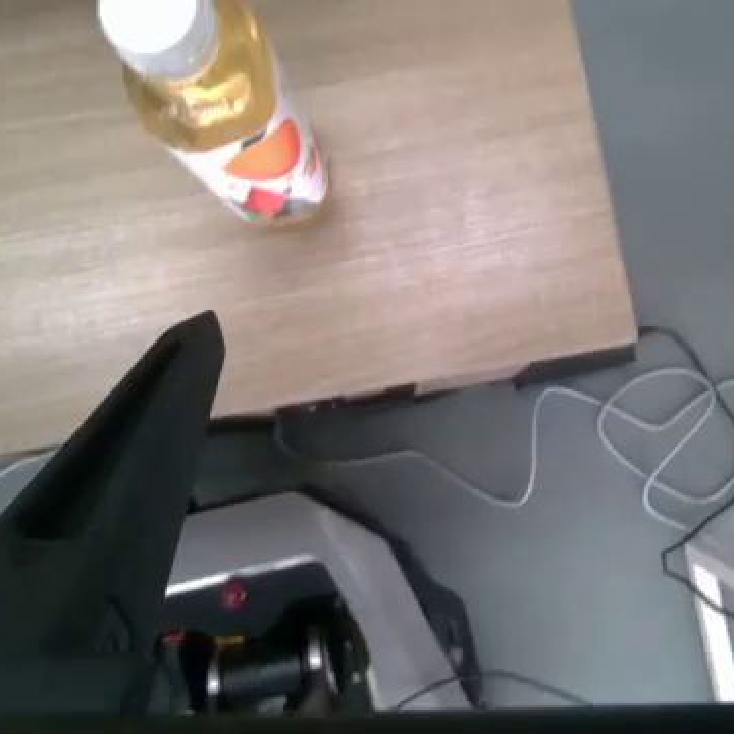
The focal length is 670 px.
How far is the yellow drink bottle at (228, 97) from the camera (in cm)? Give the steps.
Actual span ≈ 6.0 cm
Endpoints: (152, 133), (279, 73)
Apparent span = sqrt((279 - 152)^2 + (133 - 73)^2) = 140 px
Distance = focal length * actual span / apparent span = 670 * 6.0 / 140 = 28.7 cm
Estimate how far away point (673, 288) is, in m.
1.157
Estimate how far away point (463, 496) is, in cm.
114.9
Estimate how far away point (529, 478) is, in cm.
114.9
